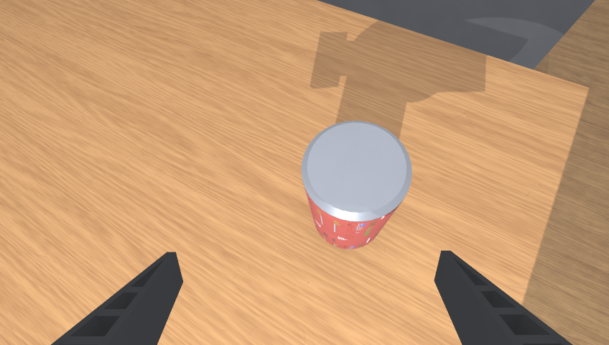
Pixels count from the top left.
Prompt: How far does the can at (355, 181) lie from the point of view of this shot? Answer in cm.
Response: 16.9

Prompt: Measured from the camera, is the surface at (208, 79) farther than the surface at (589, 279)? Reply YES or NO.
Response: NO.

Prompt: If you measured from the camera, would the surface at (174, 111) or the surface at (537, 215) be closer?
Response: surface at (537, 215)

